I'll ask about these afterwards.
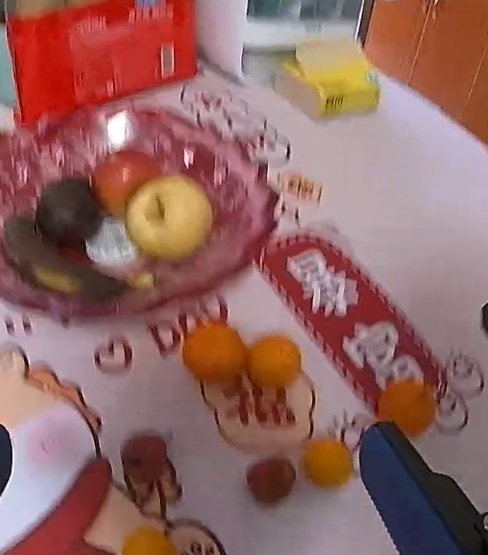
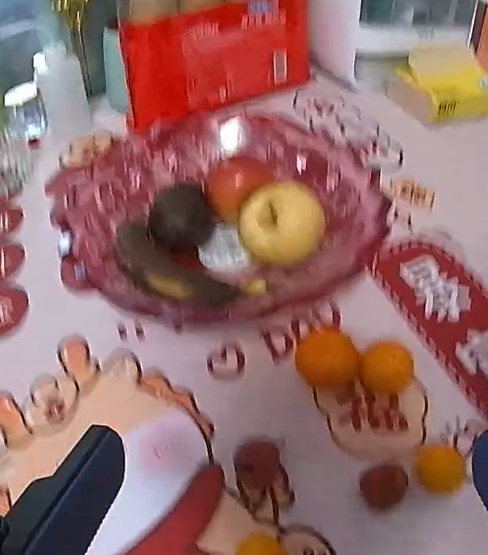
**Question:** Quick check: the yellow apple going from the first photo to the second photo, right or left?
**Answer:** right

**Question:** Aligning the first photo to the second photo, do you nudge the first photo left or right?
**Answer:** right

